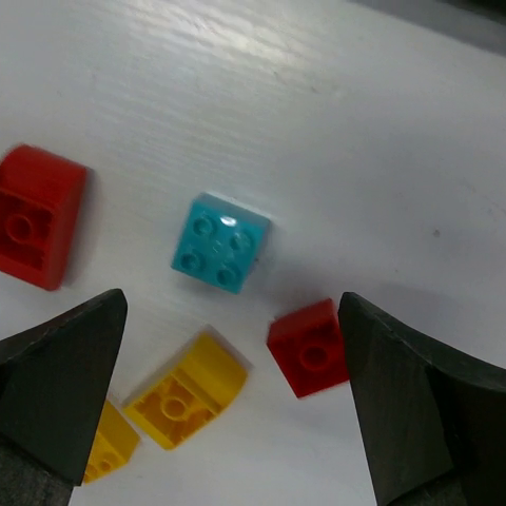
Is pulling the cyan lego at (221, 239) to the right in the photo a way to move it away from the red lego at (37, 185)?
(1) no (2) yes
2
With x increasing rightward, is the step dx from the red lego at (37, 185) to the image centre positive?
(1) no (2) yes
2
